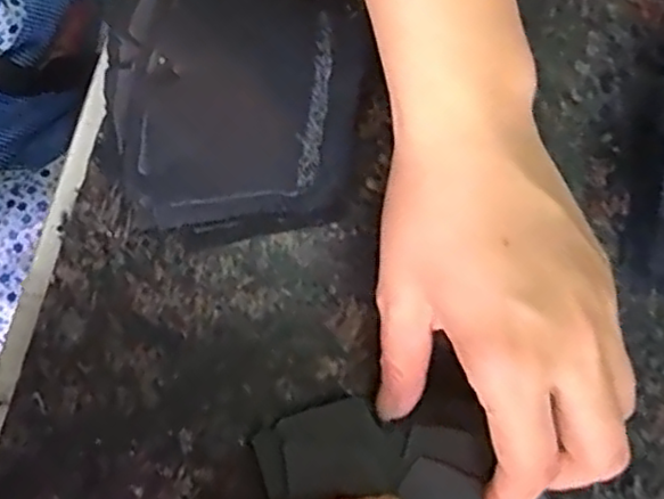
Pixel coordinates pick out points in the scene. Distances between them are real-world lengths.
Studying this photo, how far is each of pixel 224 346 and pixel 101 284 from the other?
0.06 meters

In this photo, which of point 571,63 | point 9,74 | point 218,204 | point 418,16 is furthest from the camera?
point 9,74

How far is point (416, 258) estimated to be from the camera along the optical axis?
0.27 meters

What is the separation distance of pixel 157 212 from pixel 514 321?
0.442 ft

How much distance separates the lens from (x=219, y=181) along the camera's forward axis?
28.4 centimetres

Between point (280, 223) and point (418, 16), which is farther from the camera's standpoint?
point (280, 223)

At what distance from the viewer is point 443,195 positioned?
0.26 m

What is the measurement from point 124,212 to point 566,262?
17.9 centimetres

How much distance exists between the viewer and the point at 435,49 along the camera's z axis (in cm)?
24.3

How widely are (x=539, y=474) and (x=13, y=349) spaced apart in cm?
22.4

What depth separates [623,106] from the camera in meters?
0.35

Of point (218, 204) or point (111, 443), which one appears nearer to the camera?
point (218, 204)

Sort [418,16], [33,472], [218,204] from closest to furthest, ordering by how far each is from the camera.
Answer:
[418,16] → [218,204] → [33,472]

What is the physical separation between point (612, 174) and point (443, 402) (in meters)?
0.13

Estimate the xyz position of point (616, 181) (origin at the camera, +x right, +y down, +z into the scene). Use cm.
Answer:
(12.5, -3.4, 35.2)

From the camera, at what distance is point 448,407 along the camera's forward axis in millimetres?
318

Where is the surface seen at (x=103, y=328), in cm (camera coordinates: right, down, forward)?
(-10.2, 3.4, 31.9)

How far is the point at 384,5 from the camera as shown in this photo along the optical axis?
0.826ft

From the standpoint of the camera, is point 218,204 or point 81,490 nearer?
point 218,204

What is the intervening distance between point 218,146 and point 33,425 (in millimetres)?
148

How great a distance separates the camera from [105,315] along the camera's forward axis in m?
0.32

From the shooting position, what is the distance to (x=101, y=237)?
31.8cm

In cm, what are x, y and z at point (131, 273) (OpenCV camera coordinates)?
(-9.0, 1.0, 32.1)
